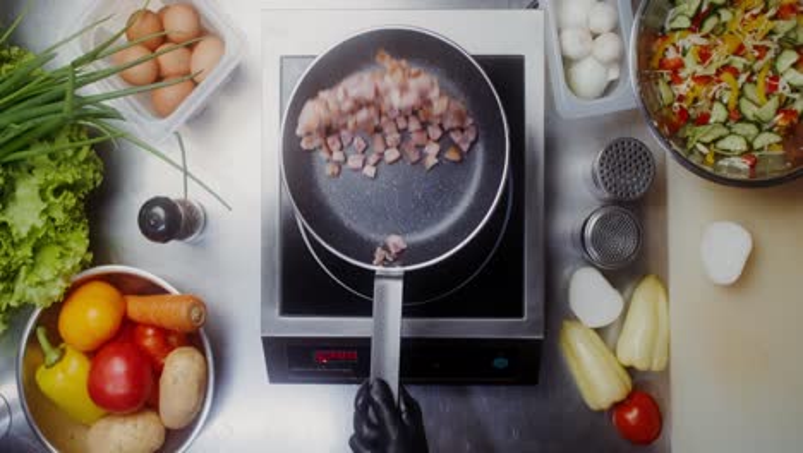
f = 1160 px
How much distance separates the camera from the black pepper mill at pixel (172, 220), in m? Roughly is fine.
~1.38 metres
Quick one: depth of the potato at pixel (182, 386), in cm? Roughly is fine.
~136 centimetres
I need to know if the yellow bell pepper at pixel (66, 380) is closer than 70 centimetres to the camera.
no
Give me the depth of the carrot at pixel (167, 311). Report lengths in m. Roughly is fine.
~1.36 metres
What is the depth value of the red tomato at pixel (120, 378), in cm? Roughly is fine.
~134 centimetres
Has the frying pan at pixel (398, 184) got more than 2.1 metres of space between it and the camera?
no
